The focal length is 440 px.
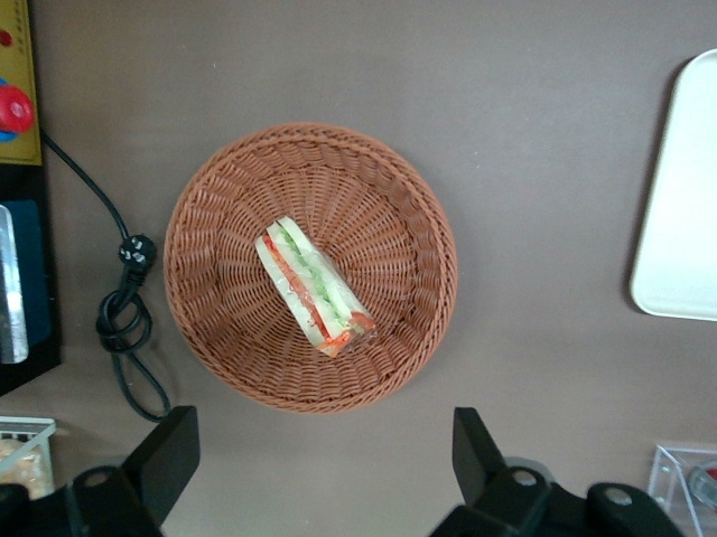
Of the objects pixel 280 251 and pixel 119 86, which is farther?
pixel 119 86

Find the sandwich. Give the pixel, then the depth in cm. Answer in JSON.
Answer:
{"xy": [314, 285], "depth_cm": 39.0}

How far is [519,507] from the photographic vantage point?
0.093 m

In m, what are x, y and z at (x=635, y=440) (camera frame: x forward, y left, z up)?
(0.504, -0.320, -0.194)

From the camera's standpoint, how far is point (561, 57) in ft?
1.402

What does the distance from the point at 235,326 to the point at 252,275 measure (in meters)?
0.064

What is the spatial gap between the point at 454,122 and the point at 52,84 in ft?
1.394

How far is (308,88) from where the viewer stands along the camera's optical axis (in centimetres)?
44.5

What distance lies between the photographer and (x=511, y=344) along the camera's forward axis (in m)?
0.489

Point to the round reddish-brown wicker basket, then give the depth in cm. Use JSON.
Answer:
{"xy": [223, 203], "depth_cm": 45.2}

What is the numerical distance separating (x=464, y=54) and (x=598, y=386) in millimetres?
392

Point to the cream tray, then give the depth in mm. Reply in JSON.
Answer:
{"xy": [682, 190], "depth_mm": 443}

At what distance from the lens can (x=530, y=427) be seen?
508 millimetres

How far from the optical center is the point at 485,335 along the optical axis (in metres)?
0.488

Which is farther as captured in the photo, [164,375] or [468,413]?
[164,375]

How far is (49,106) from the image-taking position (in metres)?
0.462

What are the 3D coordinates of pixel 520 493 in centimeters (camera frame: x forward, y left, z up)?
(9.8, -3.6, -5.0)

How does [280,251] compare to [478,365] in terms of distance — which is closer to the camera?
[280,251]

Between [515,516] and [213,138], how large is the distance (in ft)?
1.509

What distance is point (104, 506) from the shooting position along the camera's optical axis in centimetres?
9.3
